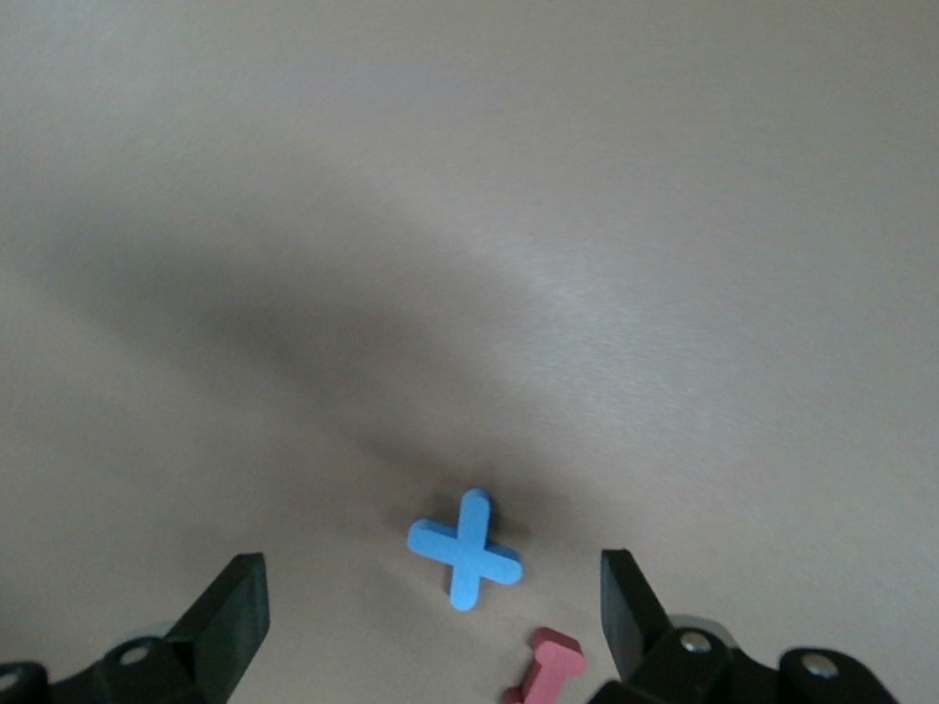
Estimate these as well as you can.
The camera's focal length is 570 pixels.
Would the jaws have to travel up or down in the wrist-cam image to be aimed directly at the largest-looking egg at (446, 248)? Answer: no largest-looking egg in view
Point to a dark red letter. Answer: (546, 669)
